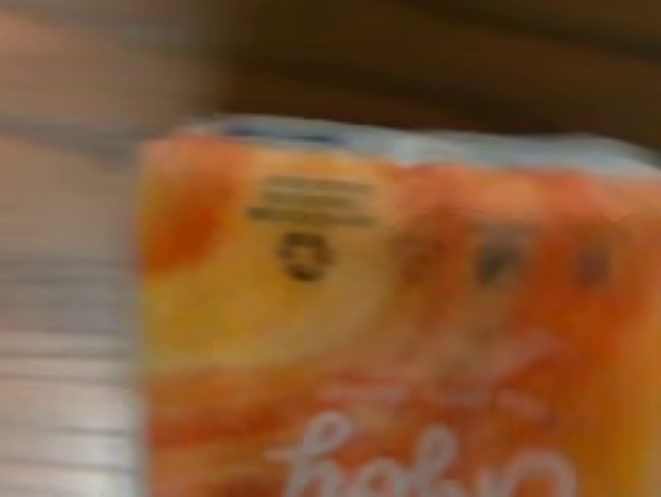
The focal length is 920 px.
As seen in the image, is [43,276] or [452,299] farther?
[43,276]

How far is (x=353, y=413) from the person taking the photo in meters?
0.097

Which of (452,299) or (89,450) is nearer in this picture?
(452,299)

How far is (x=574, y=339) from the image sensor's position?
9.5 centimetres

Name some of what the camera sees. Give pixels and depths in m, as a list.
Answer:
- orange packet (415, 435): 0.096 m

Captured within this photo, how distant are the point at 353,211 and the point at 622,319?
1.22 inches

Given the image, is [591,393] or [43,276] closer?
[591,393]

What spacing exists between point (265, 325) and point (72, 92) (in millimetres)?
39

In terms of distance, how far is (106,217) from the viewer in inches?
4.61

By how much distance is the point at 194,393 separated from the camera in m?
0.100

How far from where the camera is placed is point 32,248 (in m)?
0.119

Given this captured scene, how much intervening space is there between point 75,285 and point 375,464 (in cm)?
4.6

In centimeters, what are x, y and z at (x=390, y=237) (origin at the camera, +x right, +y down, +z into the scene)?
(0.6, -0.1, 9.5)

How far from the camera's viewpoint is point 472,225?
95 mm

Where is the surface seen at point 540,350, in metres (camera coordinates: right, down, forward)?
(0.022, 0.011, 0.095)

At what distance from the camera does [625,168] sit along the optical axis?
10.2cm

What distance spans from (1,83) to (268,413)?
2.02 inches

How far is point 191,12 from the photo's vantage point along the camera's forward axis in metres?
0.111
